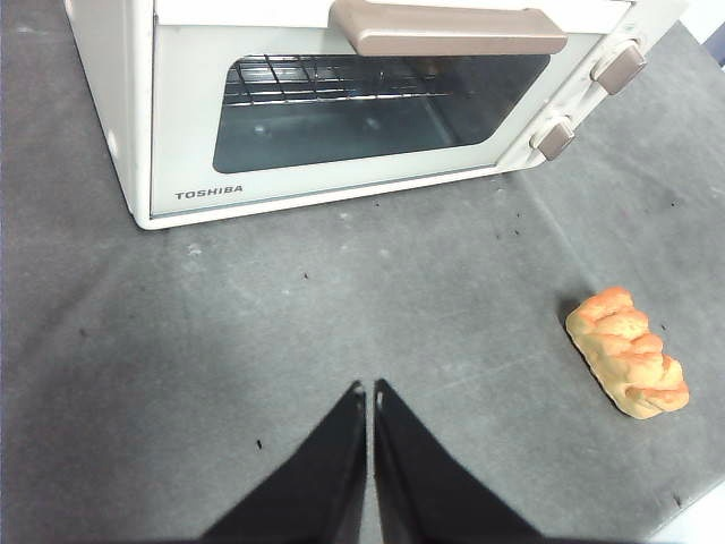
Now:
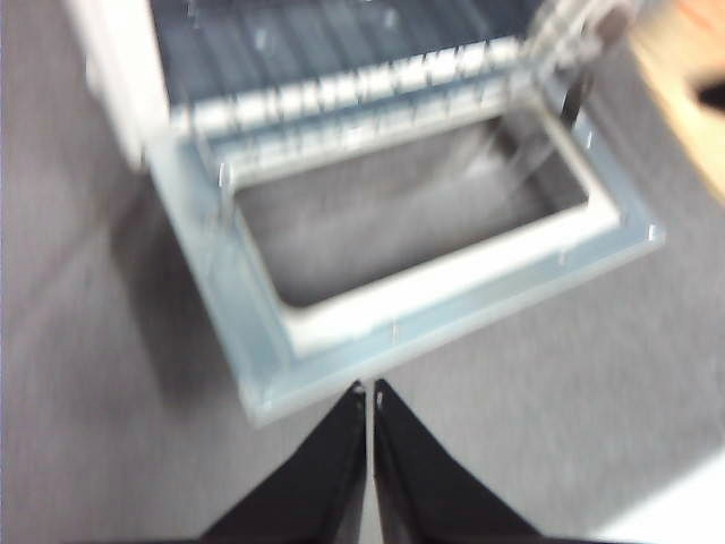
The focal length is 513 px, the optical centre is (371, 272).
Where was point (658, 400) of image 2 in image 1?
[602, 471]
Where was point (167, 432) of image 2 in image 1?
[147, 489]
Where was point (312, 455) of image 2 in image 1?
on the gripper
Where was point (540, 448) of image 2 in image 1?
hidden
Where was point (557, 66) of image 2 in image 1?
[508, 174]
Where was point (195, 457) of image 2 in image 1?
[174, 516]
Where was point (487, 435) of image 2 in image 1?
hidden
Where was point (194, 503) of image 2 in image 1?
out of view
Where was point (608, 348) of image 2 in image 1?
[557, 421]
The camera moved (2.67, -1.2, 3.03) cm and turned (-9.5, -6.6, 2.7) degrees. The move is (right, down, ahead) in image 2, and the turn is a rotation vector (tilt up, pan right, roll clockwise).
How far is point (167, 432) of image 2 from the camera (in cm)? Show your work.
Match in image 1: (147, 489)
Lens distortion: small
Without the rotation = (147, 489) rotated by (9.5, 6.6, -2.7) degrees = (232, 396)
Shift in x = 232 - 167 = 65 px
Pixels from centre = 232 - 371 = -139 px
Depth = (focal length * move right - pixels from centre * move ahead) / shift = (513 * 2.67 - (-139) * 3.03) / 65 = (1369.71 - (-421.17)) / 65 = 1790.88 / 65 = 27.6 cm
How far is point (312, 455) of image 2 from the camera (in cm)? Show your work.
Match in image 1: it moves with the camera, so can't triangulate
Depth ~ 8.5 cm
